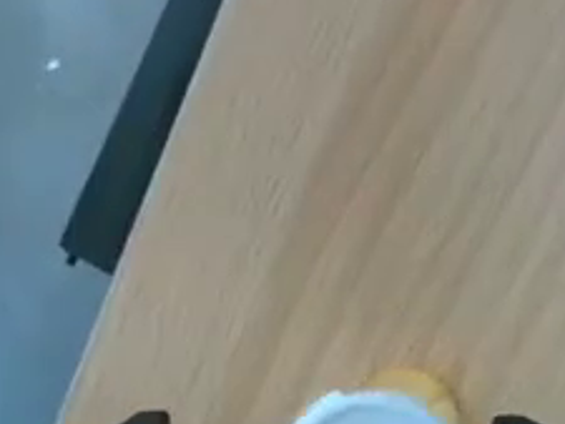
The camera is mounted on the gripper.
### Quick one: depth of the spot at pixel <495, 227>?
164 millimetres.

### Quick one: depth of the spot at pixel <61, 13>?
862 millimetres.

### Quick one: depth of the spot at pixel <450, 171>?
167 millimetres.

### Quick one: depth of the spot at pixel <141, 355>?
177 millimetres.

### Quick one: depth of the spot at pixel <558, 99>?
164 millimetres.

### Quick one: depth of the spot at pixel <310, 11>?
176 millimetres.

